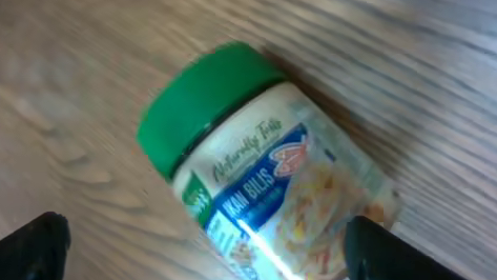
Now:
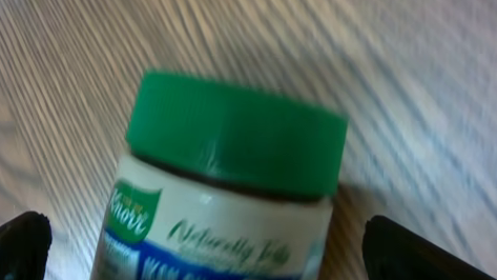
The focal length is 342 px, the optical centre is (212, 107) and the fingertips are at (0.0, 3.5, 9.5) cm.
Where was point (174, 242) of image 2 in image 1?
[222, 181]
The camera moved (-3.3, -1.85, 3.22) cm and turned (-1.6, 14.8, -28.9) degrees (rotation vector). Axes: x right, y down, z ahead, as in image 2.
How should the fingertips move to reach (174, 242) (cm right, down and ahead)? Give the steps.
In image 1: (222, 181)
Lens distortion: small
Without the rotation = (222, 181) rotated by (1.6, -14.8, 28.9) degrees = (100, 147)
Disparity in y = 147 - 242 = -95 px
Pixels from centre = 147 - 107 = 40 px
Depth = (focal length * move down - pixels from centre * move ahead) / disparity = (342 * (-1.85) - 40 * 3.22) / (-95) = (-632.7 - 128.8) / (-95) = -761.5 / (-95) = 8.0 cm
Right of the camera = (x - centre x) * depth / focal length = (174 - 212) * 8.0 / 342 = -0.9 cm
Down from the camera = (y - centre y) * depth / focal length = (242 - 107) * 8.0 / 342 = 3.2 cm
Offset = (right, down, depth) - fingertips = (-0.9, 3.2, 8.0) - (0.0, 3.5, 9.5) = (-0.9, -0.3, -1.5) cm
Would closing now pinch that exact spot? yes
